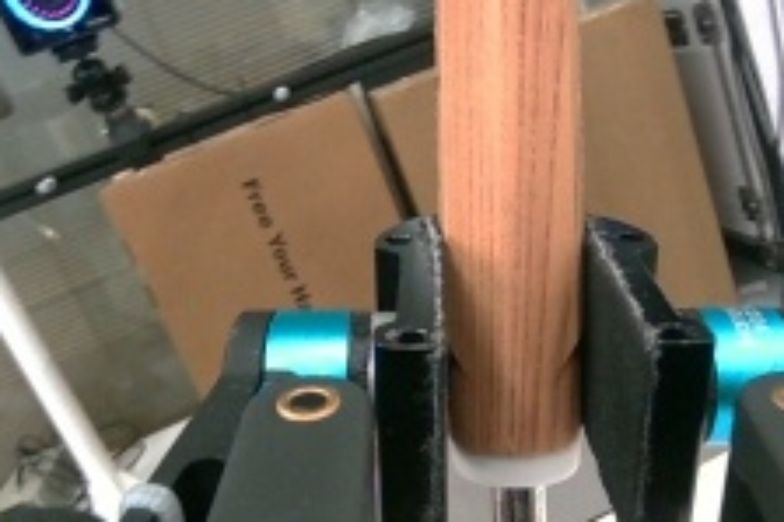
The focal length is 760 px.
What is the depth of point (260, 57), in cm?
259.0
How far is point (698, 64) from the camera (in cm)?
206.8
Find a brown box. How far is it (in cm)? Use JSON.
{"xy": [253, 215], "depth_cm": 181.7}
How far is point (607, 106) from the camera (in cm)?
192.4
